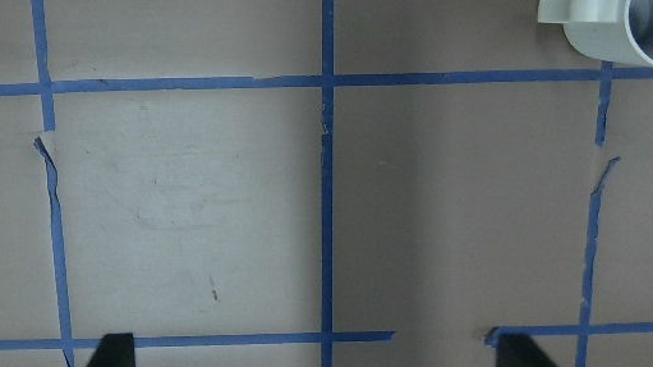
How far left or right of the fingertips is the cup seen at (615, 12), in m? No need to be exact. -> 0.23 m right, roughly.
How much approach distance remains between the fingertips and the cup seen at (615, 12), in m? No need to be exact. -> Something like 0.27 m.
